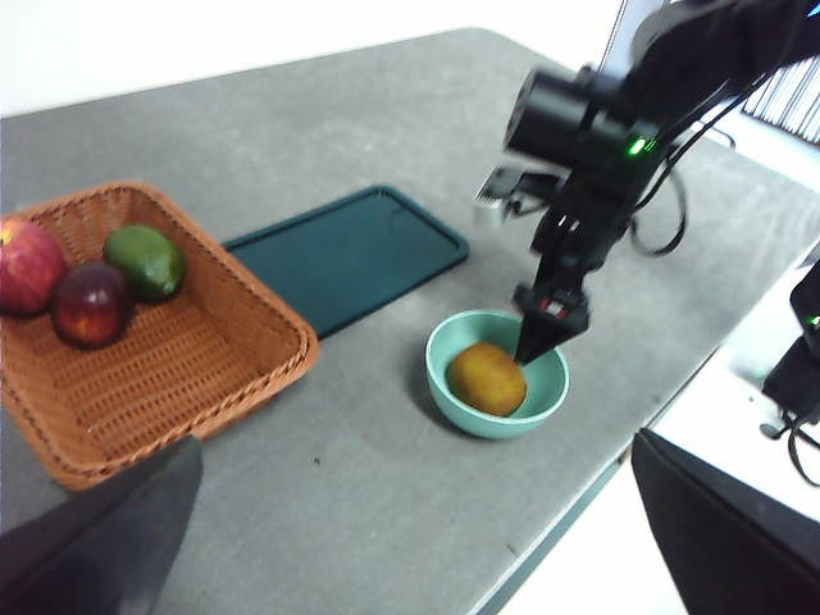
> Farther from the gripper's fingertips: the bowl near (497, 428) or the green fruit near (146, 259)?
green fruit
> To get to the dark red fruit near (87, 304), must the bowl near (497, 428) move right or left in the picture?
left
> Would a 22 centimetres forward shift leave the gripper's fingertips short of the dark red fruit near (87, 304)?
yes
